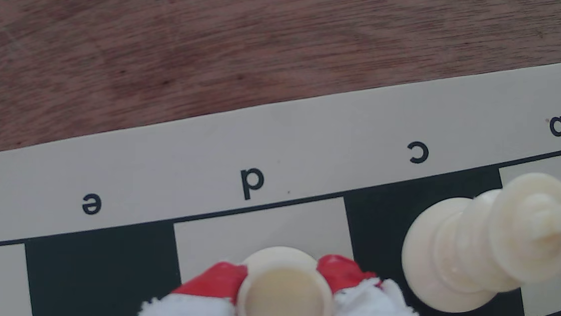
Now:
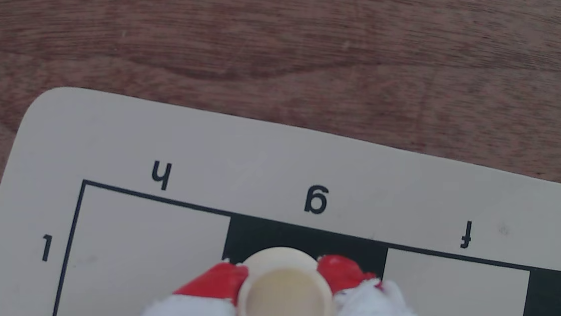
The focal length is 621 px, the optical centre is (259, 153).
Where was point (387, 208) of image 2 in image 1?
out of view
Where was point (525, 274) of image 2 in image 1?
[21, 248]
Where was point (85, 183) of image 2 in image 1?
out of view
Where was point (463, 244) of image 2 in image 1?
out of view
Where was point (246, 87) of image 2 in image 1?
out of view
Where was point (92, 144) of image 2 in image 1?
out of view
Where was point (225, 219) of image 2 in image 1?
out of view
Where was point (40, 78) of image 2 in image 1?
out of view
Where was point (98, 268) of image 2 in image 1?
out of view
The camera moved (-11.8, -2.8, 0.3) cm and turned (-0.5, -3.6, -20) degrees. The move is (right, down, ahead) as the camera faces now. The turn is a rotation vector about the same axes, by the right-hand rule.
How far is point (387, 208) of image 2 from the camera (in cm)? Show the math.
In image 1: out of view, so can't triangulate
Estimated depth: about 14.3 cm
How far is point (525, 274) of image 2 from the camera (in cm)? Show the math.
In image 1: (21, 248)
Lens distortion: too large to triangulate
Estimated depth: about 13.7 cm
